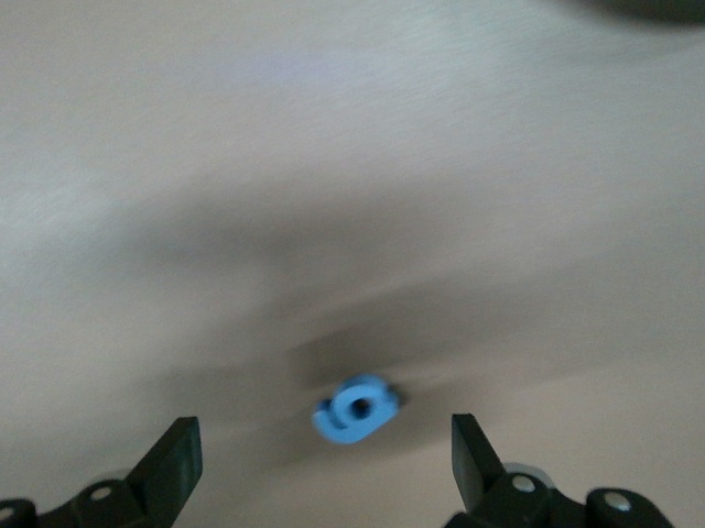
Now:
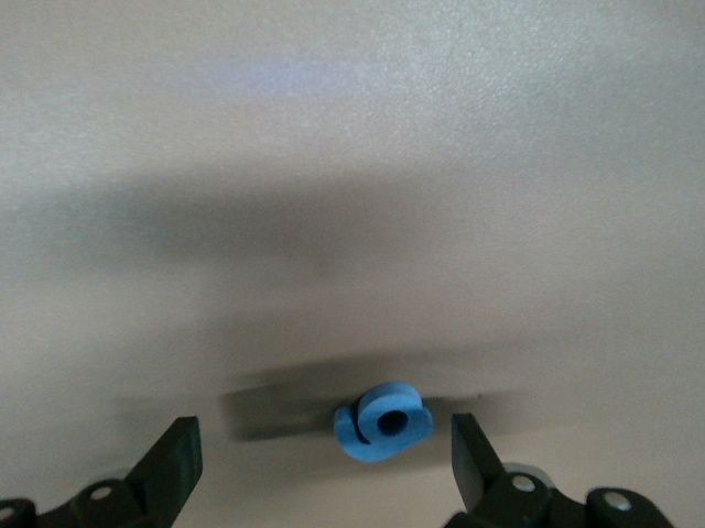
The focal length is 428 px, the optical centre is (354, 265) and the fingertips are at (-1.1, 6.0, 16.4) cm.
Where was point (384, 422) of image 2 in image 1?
[356, 408]
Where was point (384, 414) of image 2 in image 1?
[356, 402]
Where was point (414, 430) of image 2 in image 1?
[382, 413]
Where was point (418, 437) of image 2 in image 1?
[385, 418]
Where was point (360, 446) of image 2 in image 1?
[336, 431]
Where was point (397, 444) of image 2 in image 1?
[368, 427]
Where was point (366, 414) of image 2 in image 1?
[337, 403]
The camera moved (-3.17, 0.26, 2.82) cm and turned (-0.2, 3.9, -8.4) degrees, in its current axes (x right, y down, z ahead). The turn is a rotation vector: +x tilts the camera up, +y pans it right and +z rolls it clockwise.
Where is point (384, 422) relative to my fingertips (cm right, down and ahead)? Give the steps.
Same point in image 1: (356, 408)
Lens distortion: small
With the camera's turn undone = (356, 408) rotated by (0.2, -3.9, 8.4) degrees = (306, 403)
Disparity in x = 306 - 384 = -78 px
Pixels from centre = 306 - 354 = -48 px
Depth = (focal length * move right - pixels from centre * move ahead) / disparity = (428 * (-3.17) - (-48) * 2.82) / (-78) = (-1356.76 - (-135.36)) / (-78) = -1221.4 / (-78) = 15.7 cm
Right of the camera = (x - centre x) * depth / focal length = (384 - 354) * 15.7 / 428 = 1.1 cm
Down from the camera = (y - centre y) * depth / focal length = (422 - 265) * 15.7 / 428 = 5.8 cm
Offset = (right, down, depth) - fingertips = (1.1, 5.8, 15.7) - (-1.1, 6.0, 16.4) = (2.2, -0.2, -0.7) cm
If I closed now, would that point be between the fingertips? maybe
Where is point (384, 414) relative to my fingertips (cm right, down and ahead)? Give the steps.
Same point in image 1: (356, 402)
Lens distortion: small
With the camera's turn undone = (356, 402) rotated by (0.2, -3.9, 8.4) degrees = (307, 398)
Disparity in x = 307 - 384 = -77 px
Pixels from centre = 307 - 354 = -47 px
Depth = (focal length * move right - pixels from centre * move ahead) / disparity = (428 * (-3.17) - (-47) * 2.82) / (-77) = (-1356.76 - (-132.54)) / (-77) = -1224.22 / (-77) = 15.9 cm
Right of the camera = (x - centre x) * depth / focal length = (384 - 354) * 15.9 / 428 = 1.1 cm
Down from the camera = (y - centre y) * depth / focal length = (414 - 265) * 15.9 / 428 = 5.5 cm
Offset = (right, down, depth) - fingertips = (1.1, 5.5, 15.9) - (-1.1, 6.0, 16.4) = (2.2, -0.5, -0.5) cm
If I closed now, would that point be between the fingertips? maybe
